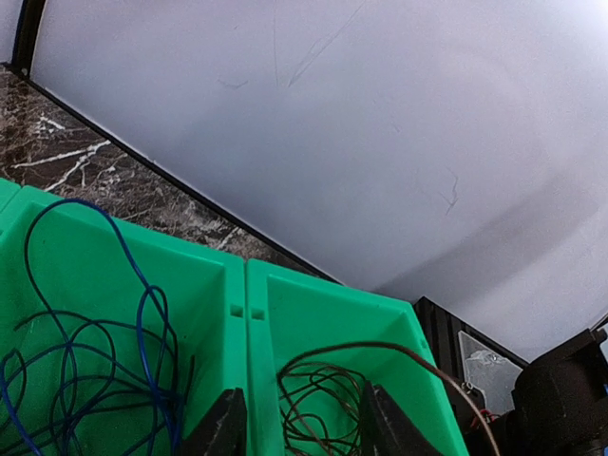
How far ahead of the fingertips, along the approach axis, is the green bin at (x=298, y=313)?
~0.081 m
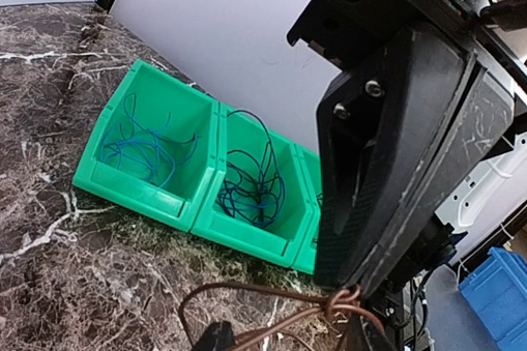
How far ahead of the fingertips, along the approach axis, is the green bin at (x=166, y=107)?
~0.348 m
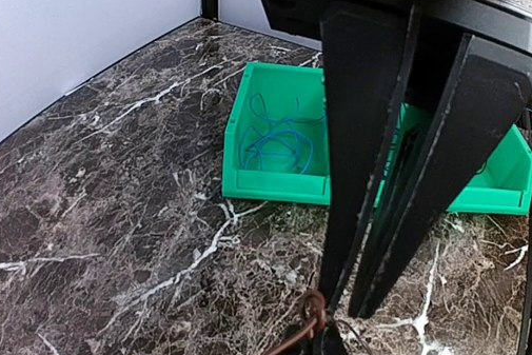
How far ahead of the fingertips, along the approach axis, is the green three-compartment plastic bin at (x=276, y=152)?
~0.347 m
